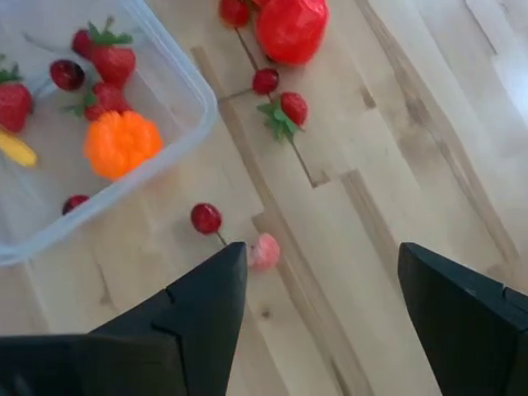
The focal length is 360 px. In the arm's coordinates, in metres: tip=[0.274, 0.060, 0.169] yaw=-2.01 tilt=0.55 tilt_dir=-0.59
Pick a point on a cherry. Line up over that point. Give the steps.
Cherry: at (205, 218)
Going straight down, the gripper lands at: (289, 262)
Offset right in the image ≈ -0.065 m
Offset up in the image ≈ 0.031 m
Image right, in the arm's axes = (cos(yaw), sin(yaw)) = (cos(-2.01), sin(-2.01)) = (-0.425, -0.905)
Image up, in the arm's axes = (-sin(yaw), cos(yaw)) = (0.905, -0.425)
Move = offset right · image right + offset up · image up = -0.065 · (-0.425, -0.905) + 0.031 · (0.905, -0.425) = (0.056, 0.046) m
Goal = tip + move = (0.274, 0.060) + (0.056, 0.046) = (0.330, 0.106) m
Distance to move = √(0.056² + 0.046²) = 0.072 m
Lined up before moving (within 0.02 m)? 0.072 ≥ 0.02, so no
